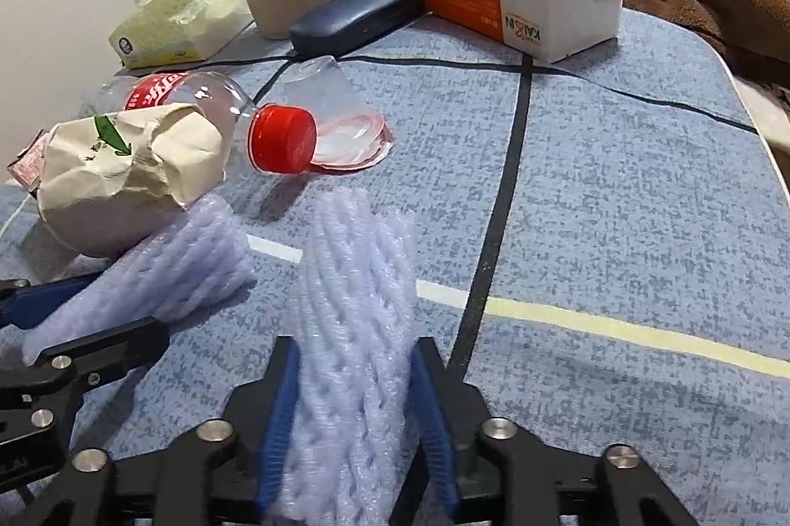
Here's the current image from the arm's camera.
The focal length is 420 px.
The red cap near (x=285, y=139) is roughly 3.0 cm across.
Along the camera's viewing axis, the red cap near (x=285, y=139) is 16.6 cm out.
